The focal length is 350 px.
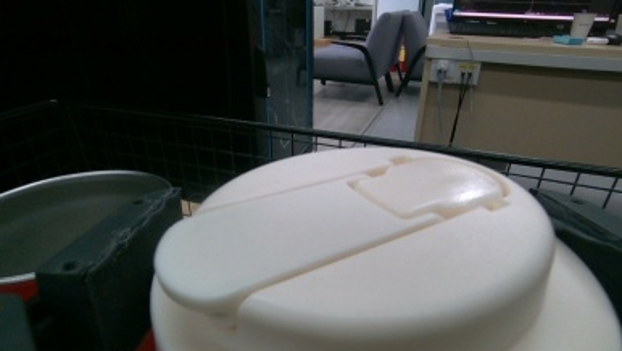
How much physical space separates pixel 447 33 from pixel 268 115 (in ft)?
2.677

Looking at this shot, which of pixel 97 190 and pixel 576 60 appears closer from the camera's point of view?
pixel 97 190

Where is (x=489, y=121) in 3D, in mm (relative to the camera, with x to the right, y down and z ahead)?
(668, -202, 1290)

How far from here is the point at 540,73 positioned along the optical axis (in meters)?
1.167

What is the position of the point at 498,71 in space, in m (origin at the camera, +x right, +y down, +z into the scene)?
(0.660, -0.365, 1.208)

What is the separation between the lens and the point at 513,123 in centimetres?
126.3

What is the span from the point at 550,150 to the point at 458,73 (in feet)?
1.475

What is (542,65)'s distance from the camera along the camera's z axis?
1147mm

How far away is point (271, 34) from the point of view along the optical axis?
1470 mm

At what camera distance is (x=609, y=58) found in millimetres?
1074

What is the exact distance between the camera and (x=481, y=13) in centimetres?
144.5

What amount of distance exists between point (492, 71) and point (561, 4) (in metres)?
0.503

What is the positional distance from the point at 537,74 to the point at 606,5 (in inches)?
20.41

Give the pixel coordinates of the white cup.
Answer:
(360, 251)

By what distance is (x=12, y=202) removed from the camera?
0.541 feet

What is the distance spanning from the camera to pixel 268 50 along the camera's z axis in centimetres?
146.4

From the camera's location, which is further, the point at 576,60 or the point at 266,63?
the point at 266,63

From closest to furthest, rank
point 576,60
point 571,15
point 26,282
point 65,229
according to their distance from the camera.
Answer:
point 26,282 < point 65,229 < point 576,60 < point 571,15
